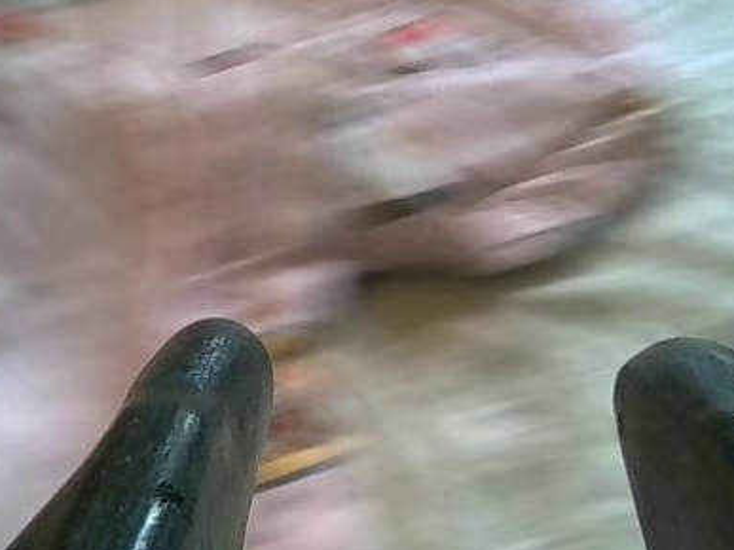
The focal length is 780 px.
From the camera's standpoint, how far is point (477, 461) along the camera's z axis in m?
0.286

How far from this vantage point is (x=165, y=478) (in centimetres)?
6.5

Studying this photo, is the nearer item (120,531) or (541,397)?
(120,531)

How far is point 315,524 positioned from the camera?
0.248 m

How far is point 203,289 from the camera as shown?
11.98 inches

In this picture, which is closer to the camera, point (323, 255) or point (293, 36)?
point (323, 255)

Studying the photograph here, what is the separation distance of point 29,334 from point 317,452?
108 mm

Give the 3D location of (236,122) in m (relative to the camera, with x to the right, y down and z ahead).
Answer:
(-0.057, -0.066, 0.339)

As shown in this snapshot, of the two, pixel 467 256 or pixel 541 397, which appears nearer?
pixel 541 397

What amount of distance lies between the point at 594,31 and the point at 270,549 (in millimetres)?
485

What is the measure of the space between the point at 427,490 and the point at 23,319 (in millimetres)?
155

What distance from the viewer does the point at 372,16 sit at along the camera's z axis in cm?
57.6

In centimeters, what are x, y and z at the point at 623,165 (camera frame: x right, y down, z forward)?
(14.8, -6.2, 44.0)

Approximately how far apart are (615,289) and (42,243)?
0.862 feet

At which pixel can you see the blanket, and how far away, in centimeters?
(156, 164), 31.8 centimeters

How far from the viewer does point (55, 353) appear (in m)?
0.264

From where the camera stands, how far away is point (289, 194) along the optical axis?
13.20 inches

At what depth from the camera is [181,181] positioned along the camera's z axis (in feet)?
1.049
